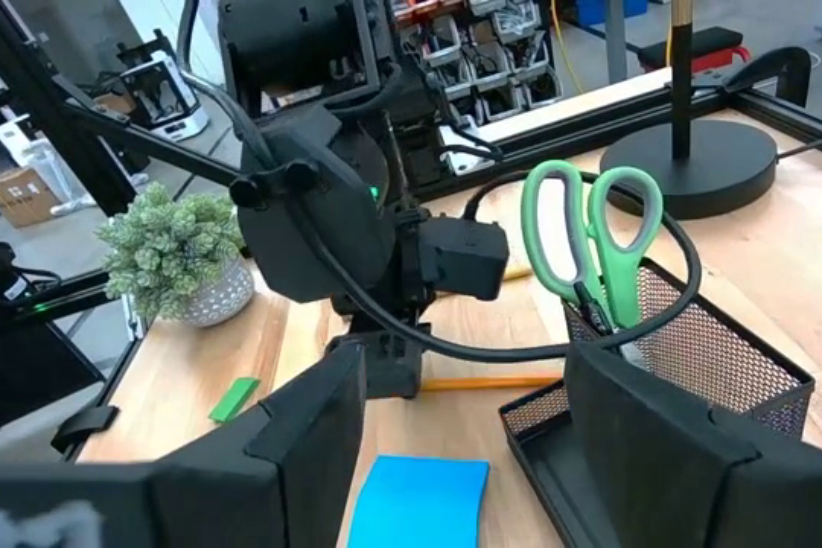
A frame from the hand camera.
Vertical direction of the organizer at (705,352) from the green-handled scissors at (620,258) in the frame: down
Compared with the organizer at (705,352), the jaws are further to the left in the image.
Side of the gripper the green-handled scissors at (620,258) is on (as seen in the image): right
